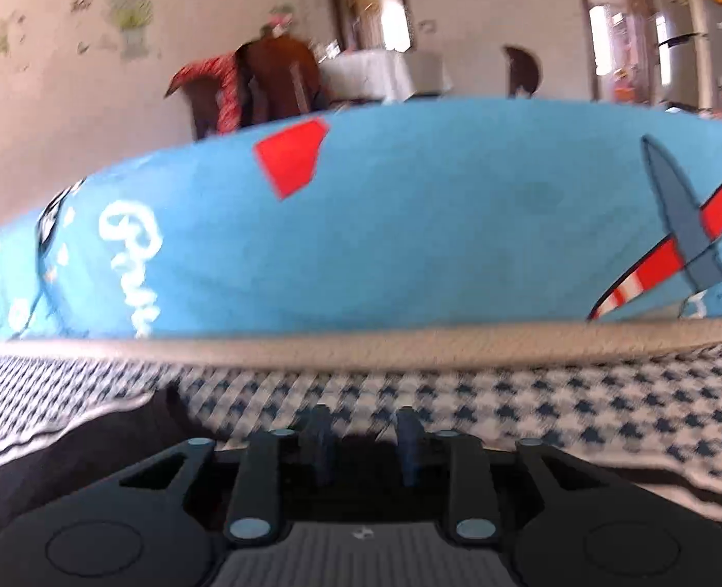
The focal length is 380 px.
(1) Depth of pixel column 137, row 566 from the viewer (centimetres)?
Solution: 4 centimetres
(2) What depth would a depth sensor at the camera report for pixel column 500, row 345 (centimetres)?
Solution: 25 centimetres
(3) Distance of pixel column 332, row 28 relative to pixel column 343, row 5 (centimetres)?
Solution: 95 centimetres
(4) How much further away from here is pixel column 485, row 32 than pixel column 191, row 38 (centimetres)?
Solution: 136 centimetres
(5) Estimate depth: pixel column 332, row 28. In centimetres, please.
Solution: 278 centimetres
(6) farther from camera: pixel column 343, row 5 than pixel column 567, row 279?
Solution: yep
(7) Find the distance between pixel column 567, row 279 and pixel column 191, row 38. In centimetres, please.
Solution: 224 centimetres
